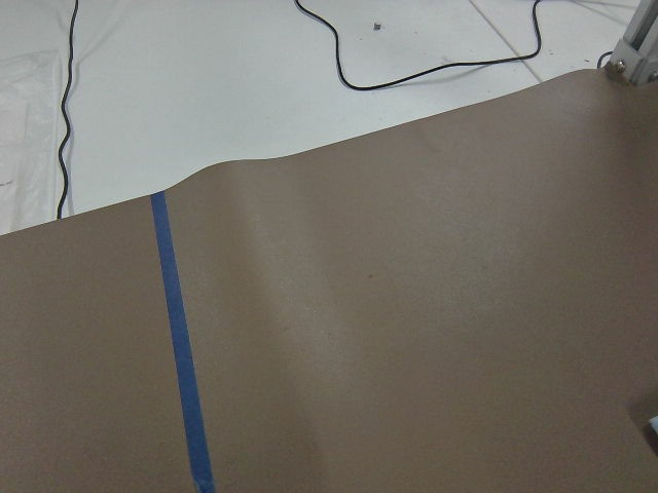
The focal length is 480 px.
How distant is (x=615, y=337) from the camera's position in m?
0.269

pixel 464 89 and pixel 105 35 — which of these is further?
pixel 105 35

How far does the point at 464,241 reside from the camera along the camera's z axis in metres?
0.308

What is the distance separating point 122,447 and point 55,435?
40 millimetres

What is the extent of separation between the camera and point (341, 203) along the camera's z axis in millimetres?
329

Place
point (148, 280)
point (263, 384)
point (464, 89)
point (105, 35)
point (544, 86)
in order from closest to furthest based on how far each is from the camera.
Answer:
point (263, 384)
point (148, 280)
point (544, 86)
point (464, 89)
point (105, 35)

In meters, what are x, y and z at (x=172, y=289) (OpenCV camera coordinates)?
(-0.099, 0.025, 0.302)

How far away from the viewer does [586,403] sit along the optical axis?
0.824 ft

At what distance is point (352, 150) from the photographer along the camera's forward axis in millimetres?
354

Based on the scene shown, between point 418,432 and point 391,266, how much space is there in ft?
0.328

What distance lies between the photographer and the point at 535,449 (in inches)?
9.47

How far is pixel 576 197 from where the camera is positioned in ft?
1.051

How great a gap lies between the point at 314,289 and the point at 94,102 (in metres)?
0.425

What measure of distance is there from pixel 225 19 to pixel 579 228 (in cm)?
52.9

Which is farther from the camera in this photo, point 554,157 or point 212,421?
point 554,157

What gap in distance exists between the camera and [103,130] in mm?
534

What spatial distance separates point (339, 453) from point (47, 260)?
0.750 ft

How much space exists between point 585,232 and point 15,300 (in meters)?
0.366

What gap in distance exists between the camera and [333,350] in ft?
0.898

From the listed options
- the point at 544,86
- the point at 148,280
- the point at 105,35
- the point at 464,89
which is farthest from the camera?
the point at 105,35

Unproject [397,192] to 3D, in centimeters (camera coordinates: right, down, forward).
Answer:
(4.7, -3.9, 33.2)

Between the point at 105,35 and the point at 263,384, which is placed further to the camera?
the point at 105,35

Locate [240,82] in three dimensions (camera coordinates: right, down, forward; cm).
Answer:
(-10.6, -19.7, 56.6)
